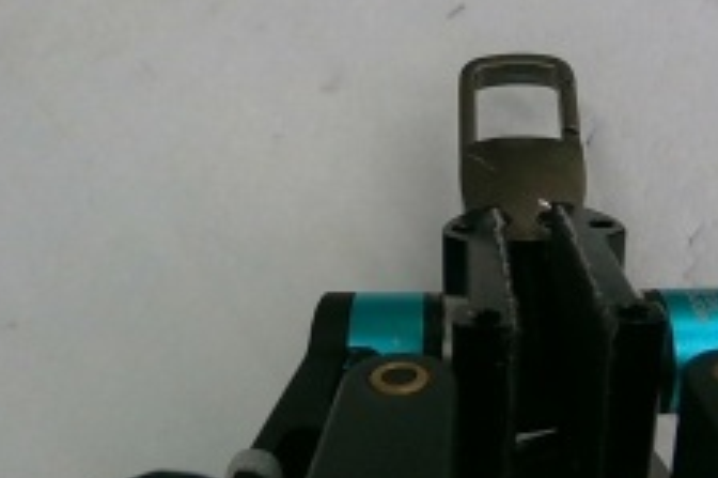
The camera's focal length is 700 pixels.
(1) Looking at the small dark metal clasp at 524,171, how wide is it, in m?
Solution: 0.018 meters
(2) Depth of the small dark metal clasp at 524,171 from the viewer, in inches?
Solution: 4.3 inches
